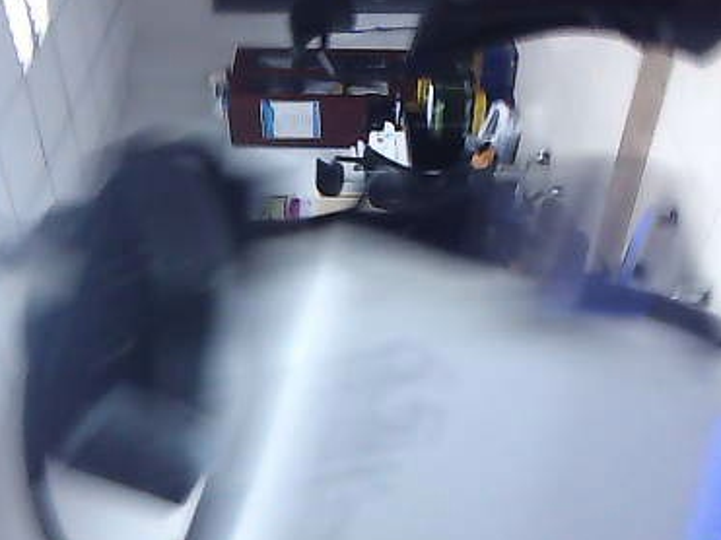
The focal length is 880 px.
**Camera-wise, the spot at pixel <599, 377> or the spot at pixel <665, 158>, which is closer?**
the spot at pixel <599, 377>

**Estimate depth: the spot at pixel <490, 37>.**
2.08 m

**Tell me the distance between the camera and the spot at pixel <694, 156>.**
2.89 m

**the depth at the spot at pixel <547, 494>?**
0.08 m

